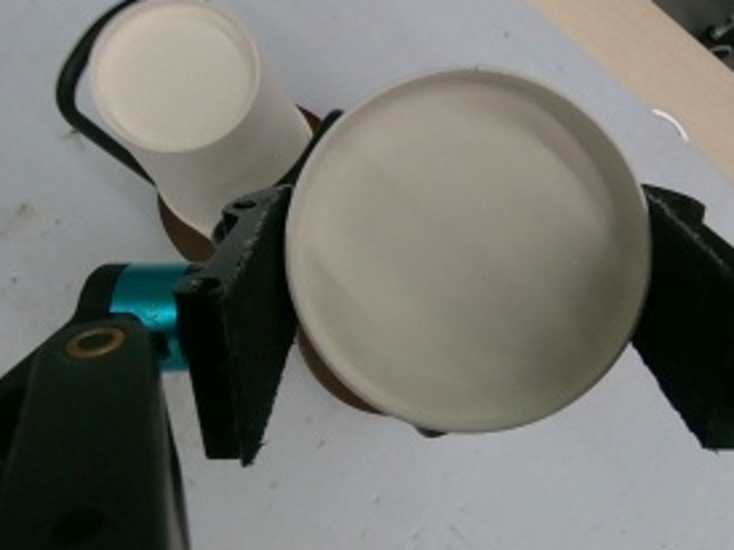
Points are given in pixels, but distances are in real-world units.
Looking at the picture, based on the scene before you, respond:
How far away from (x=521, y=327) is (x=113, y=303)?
6.3cm

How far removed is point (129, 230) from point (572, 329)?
0.292 metres

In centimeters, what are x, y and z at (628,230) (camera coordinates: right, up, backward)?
(4.3, 0.7, -9.3)

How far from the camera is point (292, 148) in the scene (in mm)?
230

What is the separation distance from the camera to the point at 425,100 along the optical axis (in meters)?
0.097

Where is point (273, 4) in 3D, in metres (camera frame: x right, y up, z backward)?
(-0.056, 0.163, -0.349)

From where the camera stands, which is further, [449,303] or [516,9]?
[516,9]

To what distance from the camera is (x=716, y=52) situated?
981mm

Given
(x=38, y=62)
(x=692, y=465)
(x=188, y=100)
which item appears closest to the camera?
(x=188, y=100)

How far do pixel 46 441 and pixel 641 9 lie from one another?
0.426 metres

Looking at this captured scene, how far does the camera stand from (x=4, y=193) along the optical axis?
33.5cm

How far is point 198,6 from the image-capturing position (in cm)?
19.4

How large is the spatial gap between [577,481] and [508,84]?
0.285m

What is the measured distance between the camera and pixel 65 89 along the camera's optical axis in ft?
0.695

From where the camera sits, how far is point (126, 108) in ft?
0.619

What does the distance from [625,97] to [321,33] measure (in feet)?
0.626

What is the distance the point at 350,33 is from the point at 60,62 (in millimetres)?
169

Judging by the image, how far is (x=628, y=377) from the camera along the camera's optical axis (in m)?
0.325

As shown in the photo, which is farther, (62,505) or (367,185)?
(367,185)

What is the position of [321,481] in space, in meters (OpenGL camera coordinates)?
(-0.024, -0.111, -0.318)

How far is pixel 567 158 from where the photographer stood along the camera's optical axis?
9.5cm

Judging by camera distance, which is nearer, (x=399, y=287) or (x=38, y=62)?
(x=399, y=287)

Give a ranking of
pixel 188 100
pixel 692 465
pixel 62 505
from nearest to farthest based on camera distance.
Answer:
pixel 62 505 → pixel 188 100 → pixel 692 465
